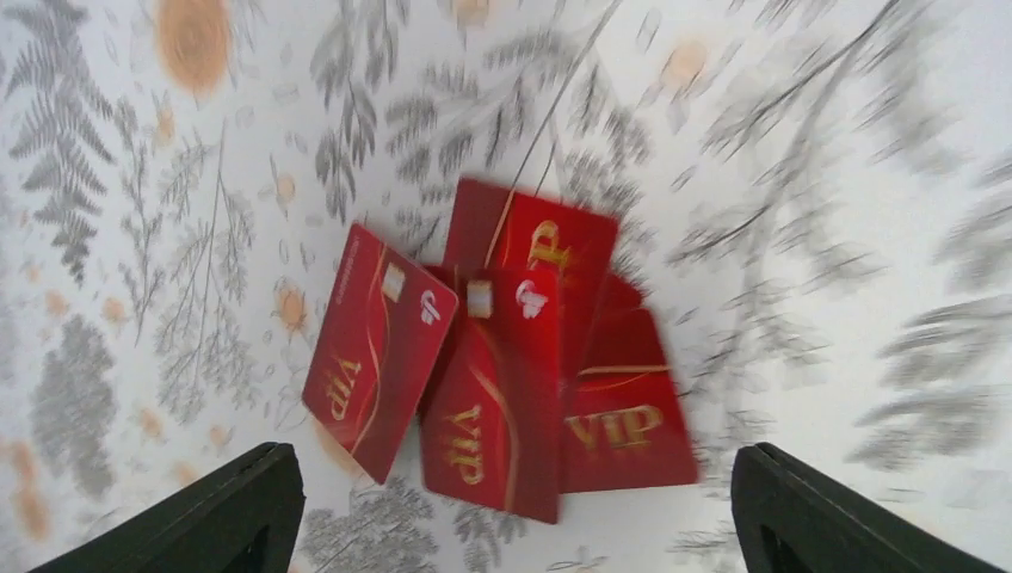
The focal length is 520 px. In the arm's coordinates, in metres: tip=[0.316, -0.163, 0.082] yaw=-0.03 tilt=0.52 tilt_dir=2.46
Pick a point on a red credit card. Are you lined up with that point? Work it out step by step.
Red credit card: pixel (627, 444)
Spot straight below the gripper: (610, 373)
Gap right in the image ≈ 0.005 m
Gap up in the image ≈ -0.022 m
Image right, in the arm's axes = (cos(yaw), sin(yaw)) = (cos(-0.03), sin(-0.03)) = (1.000, -0.030)
Image up, in the arm's axes = (-sin(yaw), cos(yaw)) = (0.030, 1.000)
Move = gap right * image right + gap up * image up = 0.005 * (1.000, -0.030) + (-0.022) * (0.030, 1.000) = (0.004, -0.022) m
New position = tip + move = (0.316, -0.163) + (0.004, -0.022) = (0.320, -0.185) m
Distance to move = sqrt(0.004^2 + (-0.022)^2) = 0.022 m
Lined up (within 0.02 m)? 0.022 >= 0.02, so no
